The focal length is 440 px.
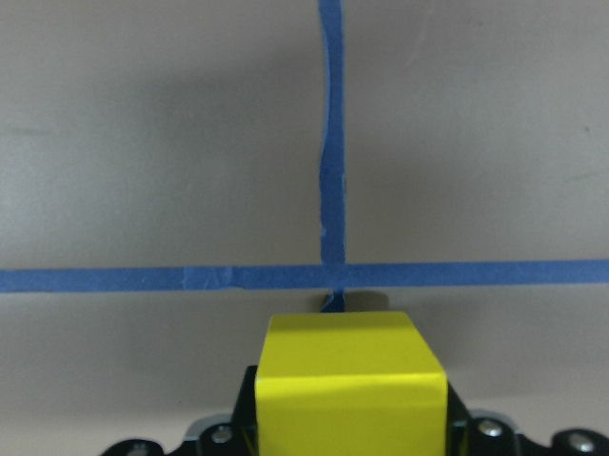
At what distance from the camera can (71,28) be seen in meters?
0.165

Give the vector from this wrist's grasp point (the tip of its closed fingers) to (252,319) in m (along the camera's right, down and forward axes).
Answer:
(-0.035, -0.020, 0.023)

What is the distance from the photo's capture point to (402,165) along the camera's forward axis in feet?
0.566

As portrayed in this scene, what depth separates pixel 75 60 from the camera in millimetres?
167

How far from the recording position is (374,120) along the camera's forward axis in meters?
0.170

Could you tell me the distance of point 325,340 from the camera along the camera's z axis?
0.135m

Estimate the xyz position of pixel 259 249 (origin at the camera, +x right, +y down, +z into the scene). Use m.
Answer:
(-0.019, 0.008, 0.178)

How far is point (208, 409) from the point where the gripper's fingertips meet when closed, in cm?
6.5

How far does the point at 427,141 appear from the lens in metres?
0.171

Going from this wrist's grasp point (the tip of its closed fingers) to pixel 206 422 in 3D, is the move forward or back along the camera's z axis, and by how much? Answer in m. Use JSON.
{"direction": "forward", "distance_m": 0.028}

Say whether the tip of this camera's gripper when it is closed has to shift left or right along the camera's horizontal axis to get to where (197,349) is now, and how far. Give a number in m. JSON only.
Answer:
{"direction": "left", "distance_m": 0.058}

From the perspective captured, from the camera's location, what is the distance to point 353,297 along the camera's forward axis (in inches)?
7.13

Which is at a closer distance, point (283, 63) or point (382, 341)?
point (382, 341)

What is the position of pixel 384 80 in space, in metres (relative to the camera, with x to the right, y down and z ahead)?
(0.029, -0.057, 0.167)

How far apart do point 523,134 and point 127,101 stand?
0.153 metres

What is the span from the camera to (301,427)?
0.114m

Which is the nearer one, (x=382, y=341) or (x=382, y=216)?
(x=382, y=341)

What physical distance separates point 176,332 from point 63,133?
9.1 centimetres

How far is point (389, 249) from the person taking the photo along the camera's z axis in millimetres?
178

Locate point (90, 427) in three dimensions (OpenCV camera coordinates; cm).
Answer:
(-9.4, 8.6, 19.1)

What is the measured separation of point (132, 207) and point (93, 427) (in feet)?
0.326

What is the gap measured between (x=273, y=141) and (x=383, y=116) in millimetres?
43

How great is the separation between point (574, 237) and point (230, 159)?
0.141 metres

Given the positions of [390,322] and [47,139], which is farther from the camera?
[47,139]

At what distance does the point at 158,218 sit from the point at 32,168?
0.172 ft
